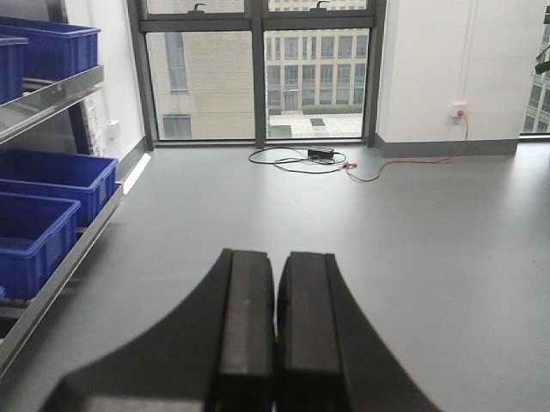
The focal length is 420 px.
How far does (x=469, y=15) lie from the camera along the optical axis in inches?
103.80

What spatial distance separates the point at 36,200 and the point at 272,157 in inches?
68.85

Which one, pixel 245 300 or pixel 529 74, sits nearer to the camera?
pixel 245 300

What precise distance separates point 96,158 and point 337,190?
128.7cm

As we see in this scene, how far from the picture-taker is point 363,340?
0.088 meters

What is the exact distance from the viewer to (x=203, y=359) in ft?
0.250

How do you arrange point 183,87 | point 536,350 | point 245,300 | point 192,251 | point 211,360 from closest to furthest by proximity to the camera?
point 211,360
point 245,300
point 536,350
point 192,251
point 183,87

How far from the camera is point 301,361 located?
3.20 inches

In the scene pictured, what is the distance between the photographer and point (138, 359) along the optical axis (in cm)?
7.5

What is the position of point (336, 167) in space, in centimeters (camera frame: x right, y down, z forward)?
(43.7, -12.6, 275.9)

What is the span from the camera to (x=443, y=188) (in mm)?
2413

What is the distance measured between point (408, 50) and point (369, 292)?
1.774 meters

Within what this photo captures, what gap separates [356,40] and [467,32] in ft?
2.282

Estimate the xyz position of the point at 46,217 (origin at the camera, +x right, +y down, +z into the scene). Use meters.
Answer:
(-0.752, 0.103, 1.450)

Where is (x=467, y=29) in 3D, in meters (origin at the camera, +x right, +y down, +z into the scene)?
(1.221, -0.976, 2.663)

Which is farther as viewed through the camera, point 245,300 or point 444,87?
point 444,87

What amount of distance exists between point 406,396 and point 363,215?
2102 mm

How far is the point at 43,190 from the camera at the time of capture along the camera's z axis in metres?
1.532

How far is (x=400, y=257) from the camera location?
1.769m

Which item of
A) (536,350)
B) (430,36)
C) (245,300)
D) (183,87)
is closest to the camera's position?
(245,300)

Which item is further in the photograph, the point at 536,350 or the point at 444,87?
the point at 444,87

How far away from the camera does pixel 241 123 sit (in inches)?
126.27

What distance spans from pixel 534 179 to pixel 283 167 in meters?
1.470
